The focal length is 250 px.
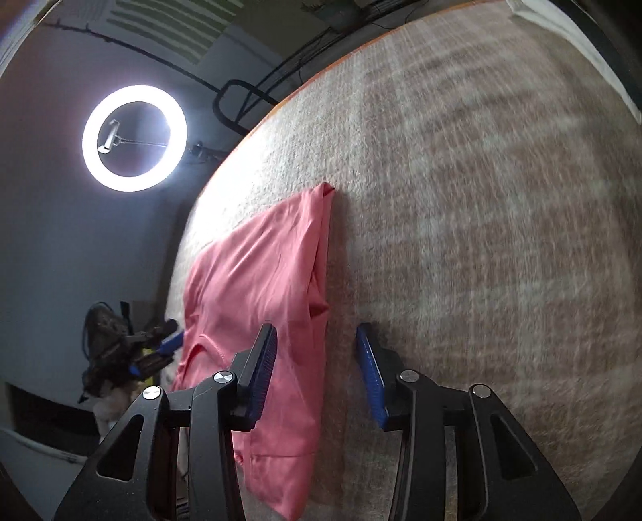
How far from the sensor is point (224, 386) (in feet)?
0.23

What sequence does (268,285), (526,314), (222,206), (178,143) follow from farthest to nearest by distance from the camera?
(178,143), (222,206), (268,285), (526,314)

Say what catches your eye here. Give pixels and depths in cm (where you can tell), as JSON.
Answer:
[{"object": "pink garment", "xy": [261, 273], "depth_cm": 16.6}, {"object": "bright ring light", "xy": [90, 138]}]

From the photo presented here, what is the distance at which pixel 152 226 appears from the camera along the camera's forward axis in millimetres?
2211

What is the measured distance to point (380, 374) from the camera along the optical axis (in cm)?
8.2

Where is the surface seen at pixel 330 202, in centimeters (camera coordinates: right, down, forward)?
(1.0, -4.2, 15.8)

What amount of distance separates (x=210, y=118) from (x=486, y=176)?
1.74m

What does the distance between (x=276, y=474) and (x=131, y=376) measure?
28.3 cm

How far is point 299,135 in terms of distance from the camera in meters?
0.22

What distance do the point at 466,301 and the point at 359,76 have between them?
221 mm

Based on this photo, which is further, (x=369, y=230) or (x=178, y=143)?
(x=178, y=143)

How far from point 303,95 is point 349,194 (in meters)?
0.21

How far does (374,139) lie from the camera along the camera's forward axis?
0.14 meters

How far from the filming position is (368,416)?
98 millimetres

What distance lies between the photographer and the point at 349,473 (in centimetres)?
9.1

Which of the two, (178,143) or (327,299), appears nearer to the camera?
(327,299)

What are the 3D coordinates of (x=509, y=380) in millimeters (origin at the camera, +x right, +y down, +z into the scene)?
(70, 41, 61)

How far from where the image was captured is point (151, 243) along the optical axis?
2.21m
